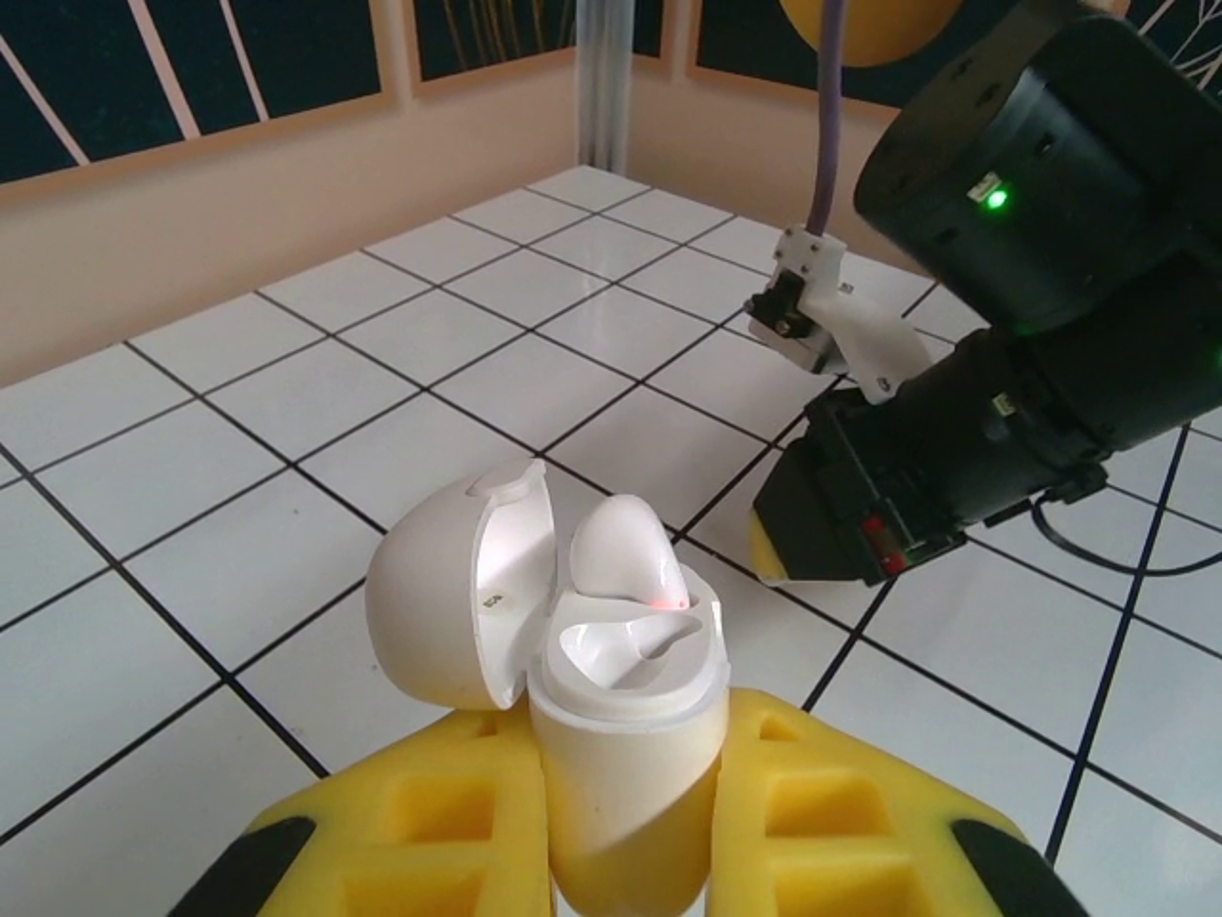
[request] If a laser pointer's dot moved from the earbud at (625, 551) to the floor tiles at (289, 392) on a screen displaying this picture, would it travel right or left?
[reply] left
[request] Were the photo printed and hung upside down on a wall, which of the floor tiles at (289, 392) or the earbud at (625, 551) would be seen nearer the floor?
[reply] the floor tiles
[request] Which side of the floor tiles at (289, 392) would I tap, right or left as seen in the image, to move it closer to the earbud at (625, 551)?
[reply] left
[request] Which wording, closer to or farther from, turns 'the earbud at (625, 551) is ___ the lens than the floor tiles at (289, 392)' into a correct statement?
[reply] closer to
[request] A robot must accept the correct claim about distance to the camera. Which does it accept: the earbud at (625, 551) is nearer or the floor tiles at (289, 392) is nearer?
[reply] the earbud is nearer
